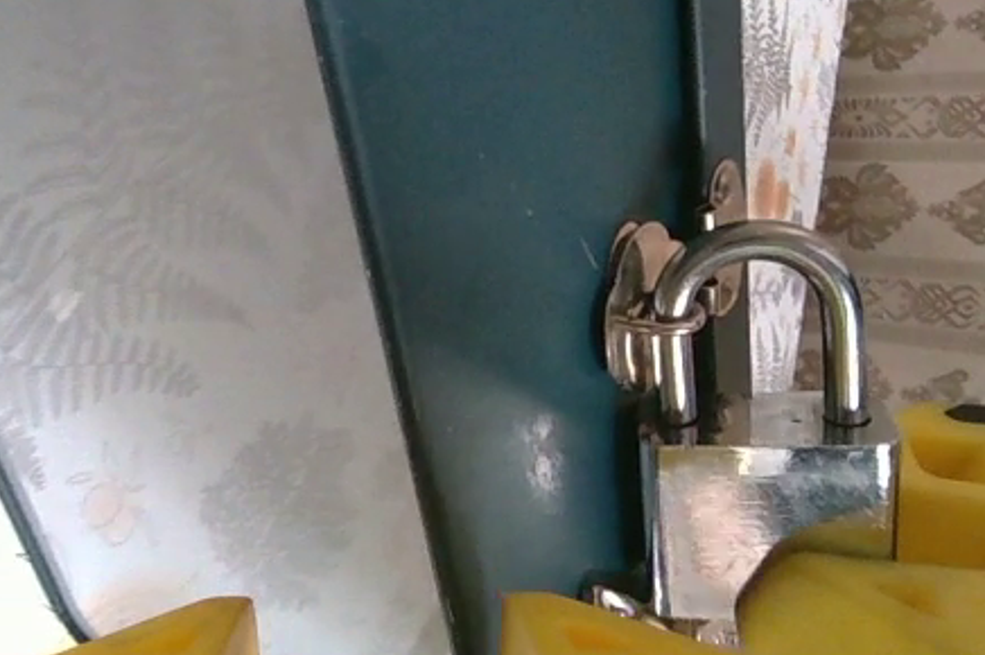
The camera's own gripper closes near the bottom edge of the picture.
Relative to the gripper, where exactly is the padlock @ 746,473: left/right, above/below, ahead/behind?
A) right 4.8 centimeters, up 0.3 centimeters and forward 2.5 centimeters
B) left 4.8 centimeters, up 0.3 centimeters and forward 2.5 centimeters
A
